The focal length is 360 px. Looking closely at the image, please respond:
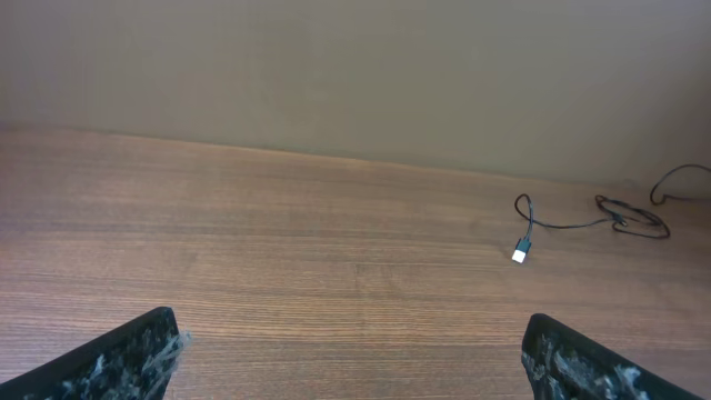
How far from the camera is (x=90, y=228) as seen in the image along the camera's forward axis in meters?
0.37

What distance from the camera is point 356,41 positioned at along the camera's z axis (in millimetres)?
549

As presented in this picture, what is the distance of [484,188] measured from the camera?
2.043 feet

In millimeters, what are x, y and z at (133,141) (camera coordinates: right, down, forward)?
(-347, -93, 558)

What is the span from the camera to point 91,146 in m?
0.53

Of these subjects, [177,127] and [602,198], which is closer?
[177,127]

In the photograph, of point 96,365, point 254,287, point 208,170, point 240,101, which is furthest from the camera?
point 240,101

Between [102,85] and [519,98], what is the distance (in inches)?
26.46

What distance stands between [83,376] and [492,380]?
302mm

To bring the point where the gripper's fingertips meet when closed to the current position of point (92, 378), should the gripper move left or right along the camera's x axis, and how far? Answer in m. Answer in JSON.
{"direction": "left", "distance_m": 0.047}

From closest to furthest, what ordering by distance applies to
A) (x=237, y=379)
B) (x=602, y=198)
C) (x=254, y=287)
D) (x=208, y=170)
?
1. (x=237, y=379)
2. (x=254, y=287)
3. (x=208, y=170)
4. (x=602, y=198)

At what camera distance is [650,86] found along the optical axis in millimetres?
636

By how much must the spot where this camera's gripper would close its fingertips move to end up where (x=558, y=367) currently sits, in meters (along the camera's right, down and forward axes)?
(0.046, 0.004, -0.015)

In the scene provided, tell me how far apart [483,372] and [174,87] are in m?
0.56

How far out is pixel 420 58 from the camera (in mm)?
572

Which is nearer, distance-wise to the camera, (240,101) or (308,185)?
(308,185)

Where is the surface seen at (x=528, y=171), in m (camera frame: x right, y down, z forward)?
(0.336, -0.058, 0.702)

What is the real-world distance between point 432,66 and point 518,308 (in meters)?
0.39

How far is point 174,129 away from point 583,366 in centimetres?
63.6

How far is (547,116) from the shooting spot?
2.120ft

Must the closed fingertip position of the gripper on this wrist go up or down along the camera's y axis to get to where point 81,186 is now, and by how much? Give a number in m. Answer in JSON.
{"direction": "up", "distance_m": 0.052}

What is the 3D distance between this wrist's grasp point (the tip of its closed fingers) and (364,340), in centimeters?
22.8

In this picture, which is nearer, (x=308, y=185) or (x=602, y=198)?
(x=308, y=185)

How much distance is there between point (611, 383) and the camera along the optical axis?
2.54 inches

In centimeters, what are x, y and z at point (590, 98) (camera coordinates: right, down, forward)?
(41.7, -18.4, 63.7)

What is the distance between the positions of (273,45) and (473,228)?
0.40 meters

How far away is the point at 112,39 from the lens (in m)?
0.51
